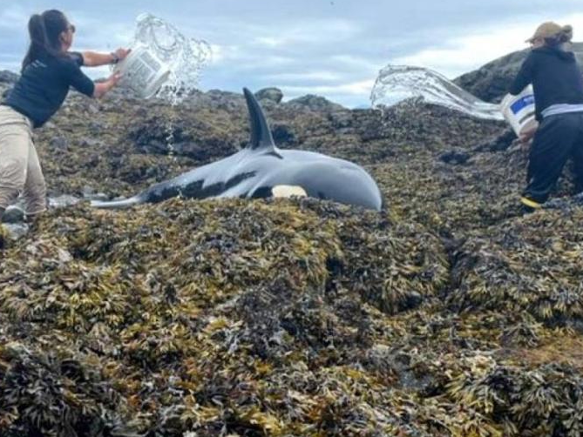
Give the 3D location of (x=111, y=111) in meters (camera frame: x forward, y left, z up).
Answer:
(20.69, 5.03, 2.98)

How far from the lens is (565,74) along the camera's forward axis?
30.5 ft

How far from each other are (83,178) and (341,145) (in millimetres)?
5399

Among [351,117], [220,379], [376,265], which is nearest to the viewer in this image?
[220,379]

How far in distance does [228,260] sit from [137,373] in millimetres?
1816

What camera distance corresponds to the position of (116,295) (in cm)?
449

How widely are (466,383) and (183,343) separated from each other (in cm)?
150

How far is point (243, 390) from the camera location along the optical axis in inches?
132

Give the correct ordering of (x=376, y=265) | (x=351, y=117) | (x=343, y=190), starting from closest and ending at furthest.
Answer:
(x=376, y=265) < (x=343, y=190) < (x=351, y=117)

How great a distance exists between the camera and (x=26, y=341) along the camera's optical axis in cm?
345

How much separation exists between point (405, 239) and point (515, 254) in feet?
3.03

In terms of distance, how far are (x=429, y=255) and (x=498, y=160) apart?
6.08 meters

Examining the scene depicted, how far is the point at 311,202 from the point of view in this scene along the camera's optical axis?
7.49 meters

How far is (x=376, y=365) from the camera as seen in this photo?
13.3 feet

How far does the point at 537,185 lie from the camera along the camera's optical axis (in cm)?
904

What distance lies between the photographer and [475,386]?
12.5 feet

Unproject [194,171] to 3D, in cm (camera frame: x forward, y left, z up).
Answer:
(1132, 147, 72)

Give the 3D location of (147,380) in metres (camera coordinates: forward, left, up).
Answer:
(3.49, 0.68, -0.77)

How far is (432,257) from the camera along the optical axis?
6417mm

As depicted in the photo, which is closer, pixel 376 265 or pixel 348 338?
pixel 348 338

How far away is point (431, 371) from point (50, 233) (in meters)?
3.50

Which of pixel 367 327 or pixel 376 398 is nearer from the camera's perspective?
pixel 376 398

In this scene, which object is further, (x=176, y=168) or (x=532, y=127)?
(x=176, y=168)
